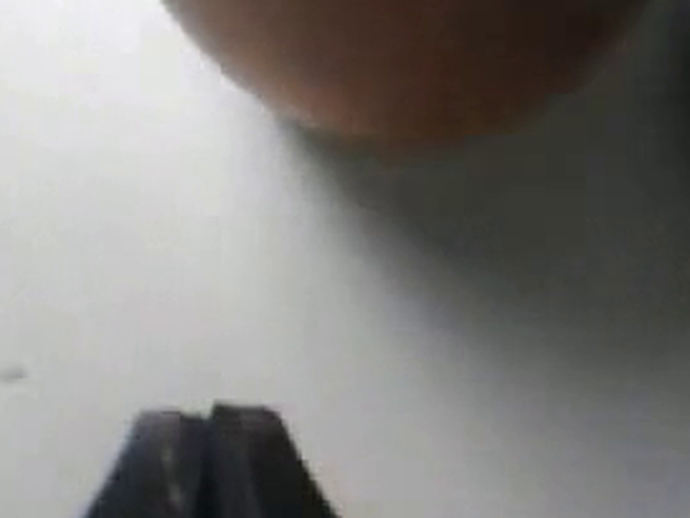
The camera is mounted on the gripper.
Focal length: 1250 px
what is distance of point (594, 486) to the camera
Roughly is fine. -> 7 in
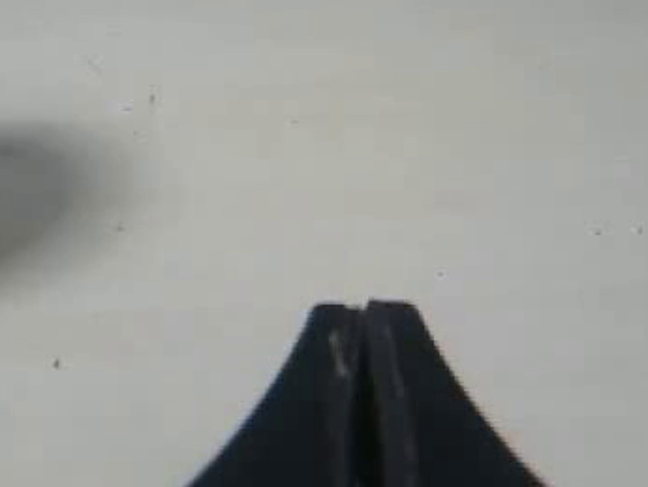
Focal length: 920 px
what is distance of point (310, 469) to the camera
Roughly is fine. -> 3 in
